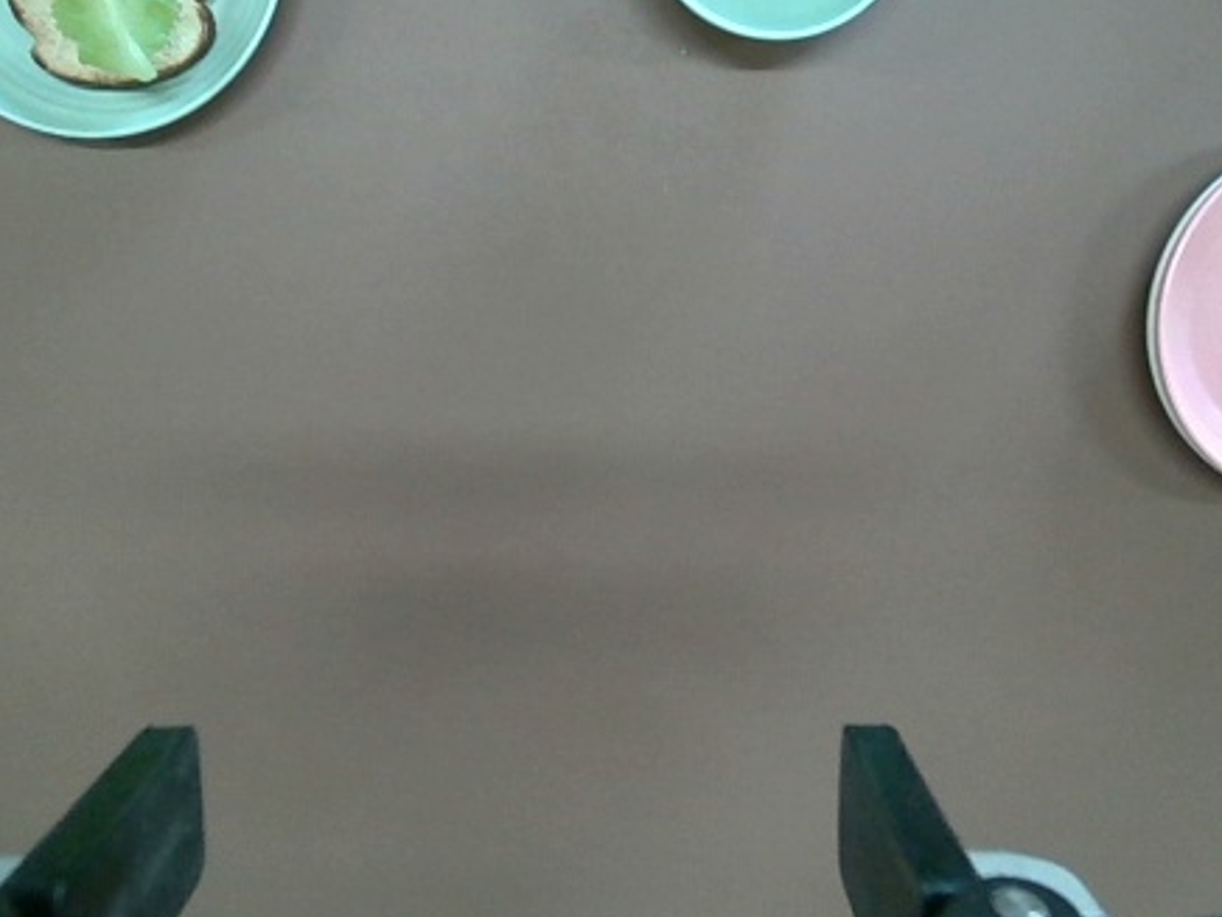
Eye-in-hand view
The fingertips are 16.8 inches off the table.
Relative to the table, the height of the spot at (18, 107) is 0.6 inches.
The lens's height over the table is 23.0 inches.
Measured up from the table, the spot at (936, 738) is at 0.0 inches.
